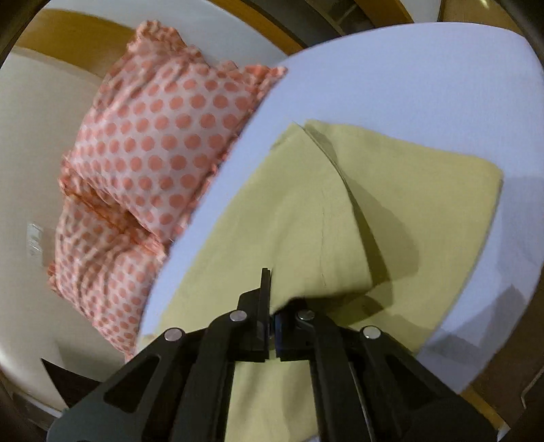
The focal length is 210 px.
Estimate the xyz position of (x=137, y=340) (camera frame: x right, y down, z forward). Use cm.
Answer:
(-40.0, 35.1, 45.0)

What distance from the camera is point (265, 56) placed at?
1.634 feet

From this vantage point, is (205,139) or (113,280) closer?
(205,139)

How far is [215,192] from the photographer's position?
12.95 inches

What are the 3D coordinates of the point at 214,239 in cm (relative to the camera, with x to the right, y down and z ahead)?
(-6.6, 2.0, 23.1)

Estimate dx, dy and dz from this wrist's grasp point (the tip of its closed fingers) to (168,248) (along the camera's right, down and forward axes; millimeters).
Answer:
(-231, 22, 294)

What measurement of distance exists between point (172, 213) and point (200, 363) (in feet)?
1.25

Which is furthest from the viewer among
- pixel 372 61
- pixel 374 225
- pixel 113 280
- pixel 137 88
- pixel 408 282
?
pixel 113 280

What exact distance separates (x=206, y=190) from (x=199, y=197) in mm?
21

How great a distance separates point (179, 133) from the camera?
1.063ft

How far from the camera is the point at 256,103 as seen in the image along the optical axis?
1.184 ft

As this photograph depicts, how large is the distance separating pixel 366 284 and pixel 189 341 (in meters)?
0.08

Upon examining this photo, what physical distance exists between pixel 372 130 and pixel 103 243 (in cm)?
64.2

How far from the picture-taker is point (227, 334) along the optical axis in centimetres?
6.5

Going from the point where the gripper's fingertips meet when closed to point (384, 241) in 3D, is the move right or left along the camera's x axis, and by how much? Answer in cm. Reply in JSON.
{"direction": "right", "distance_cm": 5.7}

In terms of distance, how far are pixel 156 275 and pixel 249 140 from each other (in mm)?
379

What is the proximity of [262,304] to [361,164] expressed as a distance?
104mm

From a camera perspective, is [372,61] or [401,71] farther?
[372,61]

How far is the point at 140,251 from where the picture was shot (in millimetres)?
472

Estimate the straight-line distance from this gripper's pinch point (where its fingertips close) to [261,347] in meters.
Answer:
0.07

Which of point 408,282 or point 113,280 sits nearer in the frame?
point 408,282

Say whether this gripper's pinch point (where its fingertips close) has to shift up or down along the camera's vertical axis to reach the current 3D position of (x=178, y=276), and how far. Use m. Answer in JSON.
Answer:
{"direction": "down", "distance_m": 0.056}

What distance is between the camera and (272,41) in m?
0.48

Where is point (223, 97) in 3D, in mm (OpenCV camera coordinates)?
(-91, -232, 333)

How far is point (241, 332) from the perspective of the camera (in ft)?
0.23

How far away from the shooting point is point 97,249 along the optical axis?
1.420 feet

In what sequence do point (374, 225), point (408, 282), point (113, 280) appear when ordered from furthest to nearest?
point (113, 280) → point (374, 225) → point (408, 282)
